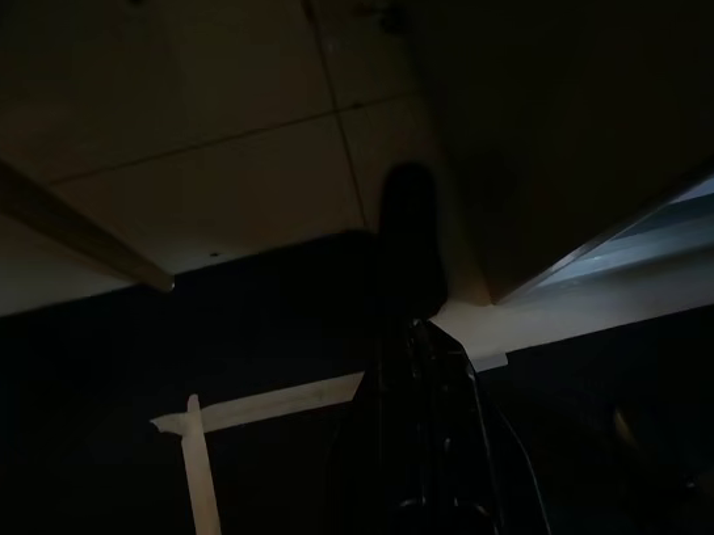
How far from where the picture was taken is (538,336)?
2.048 feet

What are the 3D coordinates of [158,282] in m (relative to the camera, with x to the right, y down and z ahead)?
(-0.237, 0.018, 0.634)

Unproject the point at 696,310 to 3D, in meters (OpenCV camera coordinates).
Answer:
(0.405, 0.051, 0.618)

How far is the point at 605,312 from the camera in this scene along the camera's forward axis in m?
0.623

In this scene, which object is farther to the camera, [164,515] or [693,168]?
[164,515]

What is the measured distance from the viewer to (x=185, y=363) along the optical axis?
641mm

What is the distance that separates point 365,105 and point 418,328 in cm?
63.9

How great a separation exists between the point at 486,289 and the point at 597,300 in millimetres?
133

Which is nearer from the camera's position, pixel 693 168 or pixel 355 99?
pixel 693 168

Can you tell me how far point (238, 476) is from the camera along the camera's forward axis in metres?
0.613

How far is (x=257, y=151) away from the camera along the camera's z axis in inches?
27.20

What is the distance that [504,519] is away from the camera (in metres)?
0.066

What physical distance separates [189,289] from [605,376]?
51.1cm

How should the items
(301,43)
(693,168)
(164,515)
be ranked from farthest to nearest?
(301,43)
(164,515)
(693,168)

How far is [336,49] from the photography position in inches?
28.01

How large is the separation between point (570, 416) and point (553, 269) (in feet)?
0.884

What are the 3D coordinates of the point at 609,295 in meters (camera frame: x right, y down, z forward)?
(0.303, 0.034, 0.627)

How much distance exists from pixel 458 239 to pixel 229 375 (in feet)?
1.065

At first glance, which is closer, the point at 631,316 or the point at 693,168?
the point at 693,168

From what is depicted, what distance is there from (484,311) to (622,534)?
29.1 centimetres

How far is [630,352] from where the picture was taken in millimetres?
614

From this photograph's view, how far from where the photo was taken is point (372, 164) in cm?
68.0

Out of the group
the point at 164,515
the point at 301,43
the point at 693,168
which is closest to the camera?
the point at 693,168
